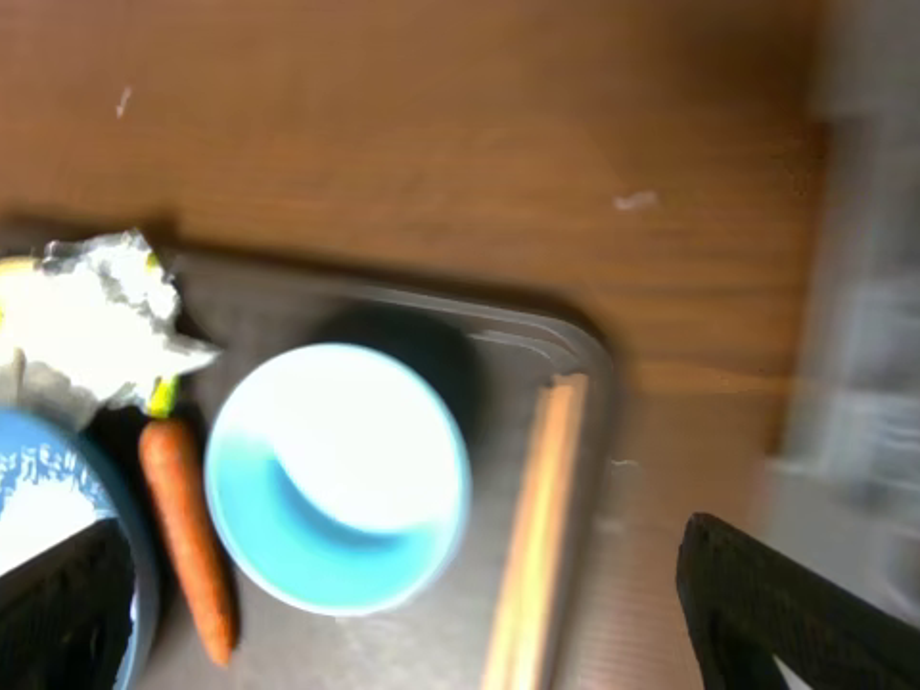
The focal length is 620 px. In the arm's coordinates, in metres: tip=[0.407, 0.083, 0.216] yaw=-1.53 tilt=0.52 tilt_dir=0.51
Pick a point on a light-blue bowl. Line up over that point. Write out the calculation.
Light-blue bowl: pixel (344, 554)
Going straight down, the gripper lands at: (504, 427)
Gap right in the picture ≈ -0.077 m
Gap up in the picture ≈ -0.065 m
Picture right, in the arm's axes = (cos(yaw), sin(yaw)) = (cos(-1.53), sin(-1.53)) = (0.041, -0.999)
Picture up, in the arm's axes = (-sin(yaw), cos(yaw)) = (0.999, 0.041)
Move = gap right × picture right + gap up × picture up = -0.077 × (0.041, -0.999) + (-0.065) × (0.999, 0.041) = (-0.068, 0.074) m
Target = tip + move = (0.407, 0.083) + (-0.068, 0.074) = (0.339, 0.157) m
Length of the move = √((-0.068)² + 0.074²) = 0.100 m
Already lined up (within 0.02 m)? 0.100 ≥ 0.02, so no
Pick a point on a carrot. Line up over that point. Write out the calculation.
Carrot: pixel (169, 451)
Going straight down, the gripper lands at: (504, 427)
Gap right in the picture ≈ -0.171 m
Gap up in the picture ≈ -0.017 m
Picture right, in the arm's axes = (cos(yaw), sin(yaw)) = (cos(-1.53), sin(-1.53)) = (0.041, -0.999)
Picture up, in the arm's axes = (-sin(yaw), cos(yaw)) = (0.999, 0.041)
Move = gap right × picture right + gap up × picture up = -0.171 × (0.041, -0.999) + (-0.017) × (0.999, 0.041) = (-0.024, 0.170) m
Target = tip + move = (0.407, 0.083) + (-0.024, 0.170) = (0.383, 0.253) m
Length of the move = √((-0.024)² + 0.170²) = 0.172 m
Already lined up (within 0.02 m)? 0.172 ≥ 0.02, so no
